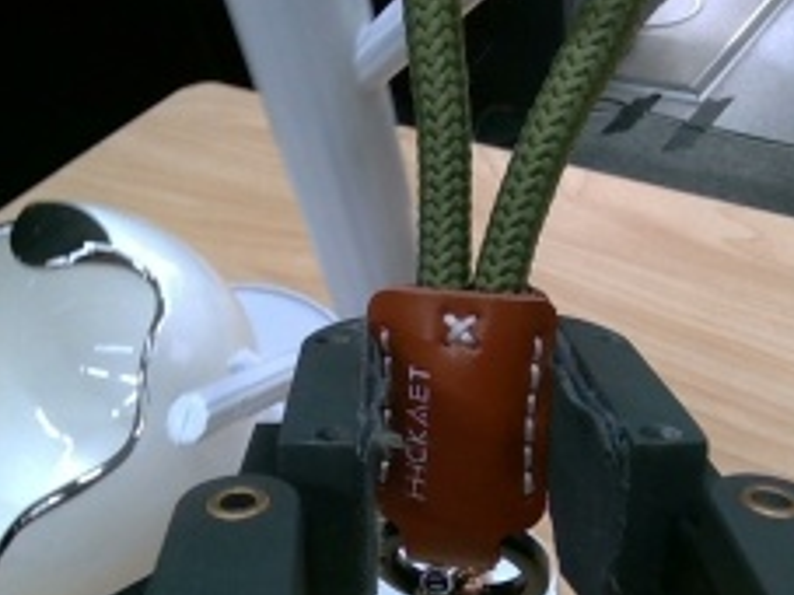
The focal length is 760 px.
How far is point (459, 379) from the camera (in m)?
0.082
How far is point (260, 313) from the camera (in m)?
0.346
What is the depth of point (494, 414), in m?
0.082
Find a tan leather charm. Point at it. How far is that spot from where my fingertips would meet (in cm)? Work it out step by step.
Where the fingertips would meet: at (457, 386), depth ≈ 11.2 cm
Tan leather charm: at (463, 348), depth ≈ 8.1 cm
Forward = object depth - fingertip depth = 8.1 - 11.2 = -3.1 cm
Right of the fingertips ≈ -0.2 cm
Down from the fingertips ≈ -0.6 cm
Distance = sqrt(forward^2 + right^2 + down^2) = sqrt((-3.1)^2 + (-0.2)^2 + (-0.6)^2) = 3.2 cm
